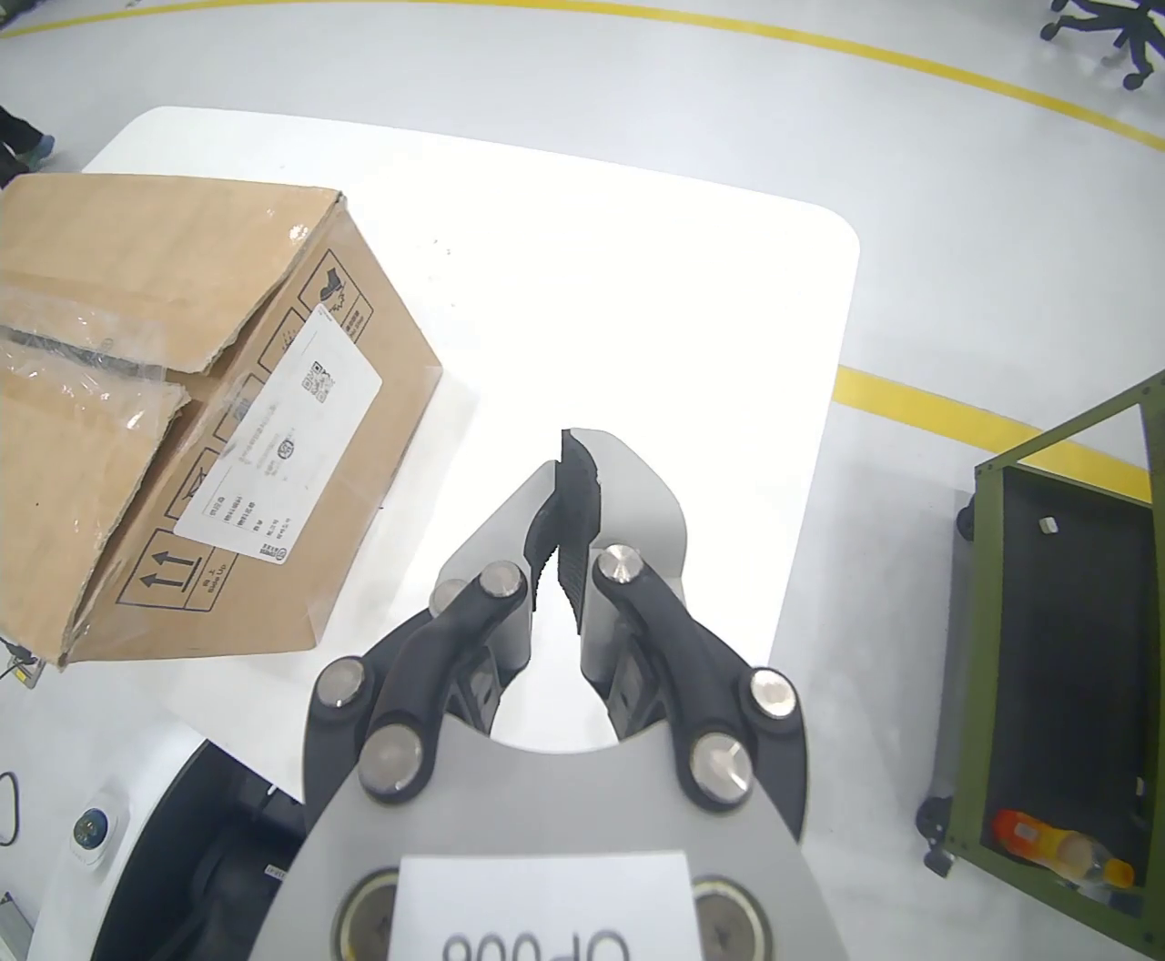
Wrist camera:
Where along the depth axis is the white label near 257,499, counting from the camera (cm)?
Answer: roughly 22.2 centimetres
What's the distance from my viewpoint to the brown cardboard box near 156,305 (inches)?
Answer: roughly 8.1 inches
